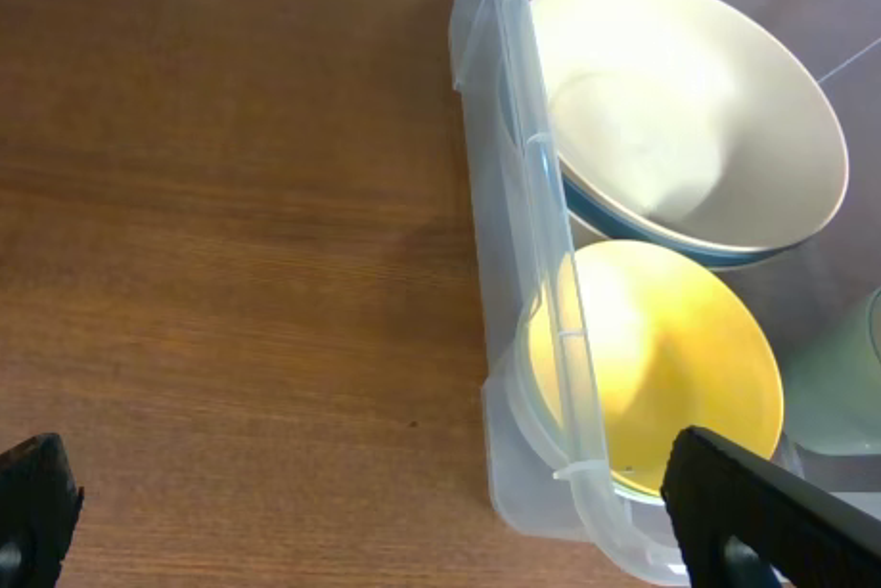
- Estimate how far the yellow bowl at x=684, y=361 sits to the left or right of the gripper tips. In centimeters, please.
- About 16.6 centimeters right.
- How deep is the yellow bowl at x=684, y=361 relative to the fingertips, in the gripper's pointing direction, in centimeters?
- 20.2 centimeters or so.
